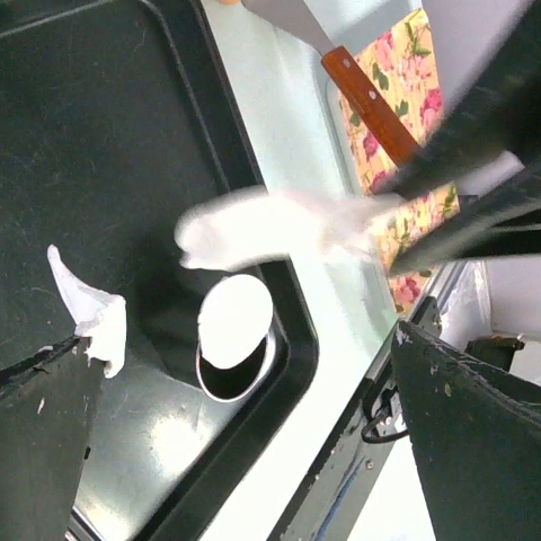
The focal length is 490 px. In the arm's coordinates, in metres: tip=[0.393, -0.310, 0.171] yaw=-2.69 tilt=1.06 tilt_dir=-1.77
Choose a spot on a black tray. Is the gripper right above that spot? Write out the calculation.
Black tray: at (1, 129)
Going straight down, the gripper lands at: (27, 286)
Offset right in the image ≈ -0.010 m
Offset up in the image ≈ 0.080 m
Image right, in the arm's axes = (cos(yaw), sin(yaw)) = (cos(-2.69), sin(-2.69)) = (-0.900, -0.436)
Image up, in the arm's axes = (-sin(yaw), cos(yaw)) = (0.436, -0.900)
Move = offset right × image right + offset up × image up = -0.010 × (-0.900, -0.436) + 0.080 × (0.436, -0.900) = (0.044, -0.068) m
Target = tip + move = (0.393, -0.310) + (0.044, -0.068) = (0.437, -0.378) m
Length of the move = √(0.044² + (-0.068)²) = 0.081 m
Lined up (within 0.02 m)? 0.081 ≥ 0.02, so no
